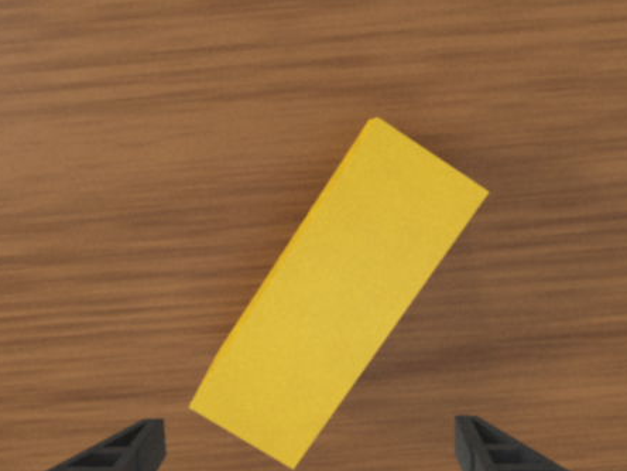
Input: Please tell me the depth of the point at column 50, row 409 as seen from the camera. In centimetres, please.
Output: Roughly 35.6 cm.
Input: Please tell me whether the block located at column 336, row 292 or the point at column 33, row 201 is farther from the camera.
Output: The farther one is the point at column 33, row 201.
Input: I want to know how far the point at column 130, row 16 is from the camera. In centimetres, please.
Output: 30.9 cm or so.
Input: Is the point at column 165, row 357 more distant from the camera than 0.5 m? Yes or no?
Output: no
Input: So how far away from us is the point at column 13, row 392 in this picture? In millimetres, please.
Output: It's roughly 355 mm from the lens.
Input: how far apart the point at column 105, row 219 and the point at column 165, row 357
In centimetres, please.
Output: Looks like 9.2 cm.
